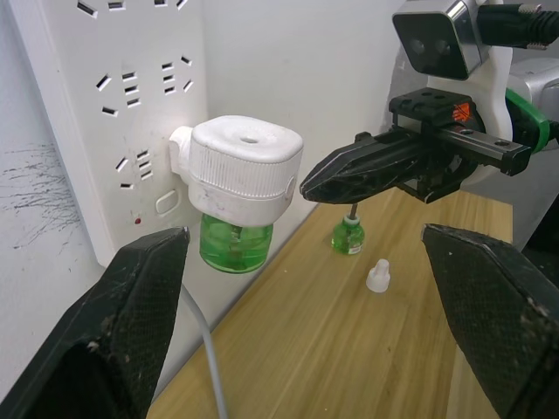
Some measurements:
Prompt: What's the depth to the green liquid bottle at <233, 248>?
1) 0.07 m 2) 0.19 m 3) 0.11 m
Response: 2

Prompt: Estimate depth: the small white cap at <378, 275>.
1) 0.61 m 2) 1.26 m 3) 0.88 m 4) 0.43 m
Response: 4

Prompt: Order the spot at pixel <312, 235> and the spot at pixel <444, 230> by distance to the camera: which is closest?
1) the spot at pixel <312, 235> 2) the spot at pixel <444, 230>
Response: 2

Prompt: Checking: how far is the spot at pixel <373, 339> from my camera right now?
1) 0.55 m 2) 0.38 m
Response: 2

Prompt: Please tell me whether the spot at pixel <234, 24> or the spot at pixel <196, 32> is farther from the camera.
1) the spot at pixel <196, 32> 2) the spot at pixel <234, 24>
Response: 2

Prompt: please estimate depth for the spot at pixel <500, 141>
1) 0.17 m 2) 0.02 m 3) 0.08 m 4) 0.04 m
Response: 1

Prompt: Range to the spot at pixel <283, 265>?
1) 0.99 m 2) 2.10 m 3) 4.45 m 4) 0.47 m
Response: 4

